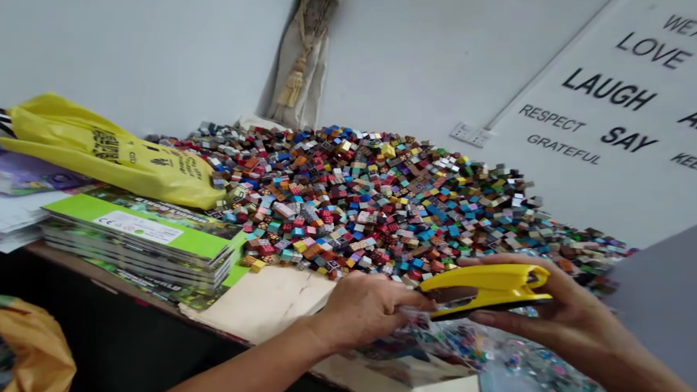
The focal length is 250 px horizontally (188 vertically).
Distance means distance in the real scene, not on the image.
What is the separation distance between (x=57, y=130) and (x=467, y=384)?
2.822 feet

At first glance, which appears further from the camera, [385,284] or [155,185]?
[155,185]

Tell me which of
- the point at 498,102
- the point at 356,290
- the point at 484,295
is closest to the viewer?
the point at 484,295

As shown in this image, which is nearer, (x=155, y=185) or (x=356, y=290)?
(x=356, y=290)

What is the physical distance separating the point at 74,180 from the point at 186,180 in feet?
0.572

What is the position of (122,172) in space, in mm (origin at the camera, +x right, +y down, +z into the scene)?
(-379, -53, 384)

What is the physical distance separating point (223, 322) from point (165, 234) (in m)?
0.197

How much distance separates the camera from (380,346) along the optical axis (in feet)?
1.000

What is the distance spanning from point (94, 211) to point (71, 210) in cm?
2.7

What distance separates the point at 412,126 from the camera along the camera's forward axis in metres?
1.315

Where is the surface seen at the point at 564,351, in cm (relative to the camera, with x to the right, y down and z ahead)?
(15.7, 15.2, 18.7)

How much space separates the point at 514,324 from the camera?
0.202m

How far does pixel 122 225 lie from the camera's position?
0.333 m

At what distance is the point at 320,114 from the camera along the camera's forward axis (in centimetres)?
131.9

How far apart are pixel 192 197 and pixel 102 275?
21.8 cm

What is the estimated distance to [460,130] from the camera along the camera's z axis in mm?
1292

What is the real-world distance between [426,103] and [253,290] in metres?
1.262

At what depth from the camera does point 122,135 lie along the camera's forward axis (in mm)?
473

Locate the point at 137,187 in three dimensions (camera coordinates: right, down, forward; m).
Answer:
(-0.371, -0.021, 0.402)

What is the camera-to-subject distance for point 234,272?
1.312 feet

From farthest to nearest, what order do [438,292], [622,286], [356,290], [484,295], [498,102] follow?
[498,102]
[622,286]
[438,292]
[356,290]
[484,295]

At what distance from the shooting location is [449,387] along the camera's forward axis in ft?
1.209
